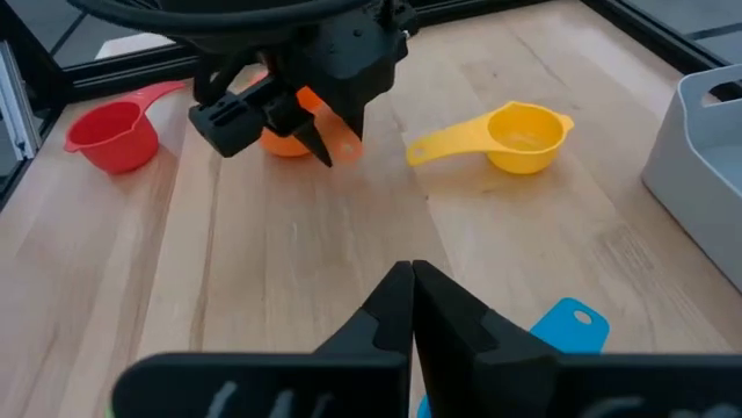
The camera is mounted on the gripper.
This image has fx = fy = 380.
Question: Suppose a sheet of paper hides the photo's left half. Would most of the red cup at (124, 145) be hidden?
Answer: yes

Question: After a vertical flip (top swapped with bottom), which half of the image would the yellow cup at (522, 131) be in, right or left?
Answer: right

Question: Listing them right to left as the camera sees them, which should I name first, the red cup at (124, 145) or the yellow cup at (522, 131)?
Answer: the yellow cup

